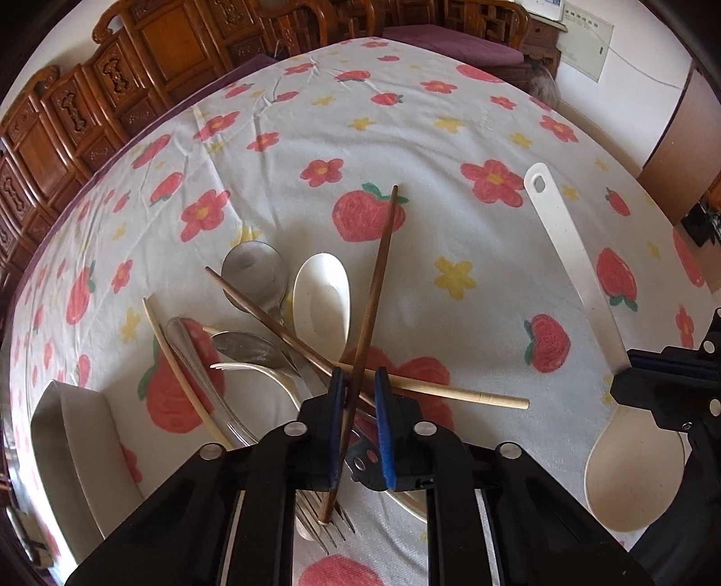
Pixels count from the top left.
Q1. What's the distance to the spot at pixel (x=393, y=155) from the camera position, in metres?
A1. 0.202 metres

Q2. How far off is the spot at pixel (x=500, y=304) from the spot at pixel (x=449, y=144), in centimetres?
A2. 15.2 centimetres

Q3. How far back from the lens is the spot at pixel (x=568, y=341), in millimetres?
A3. 134 millimetres

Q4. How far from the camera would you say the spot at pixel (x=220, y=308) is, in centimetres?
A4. 16.7 centimetres

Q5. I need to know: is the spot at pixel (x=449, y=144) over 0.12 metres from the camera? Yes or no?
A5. yes

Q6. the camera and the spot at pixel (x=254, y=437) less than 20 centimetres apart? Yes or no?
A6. yes

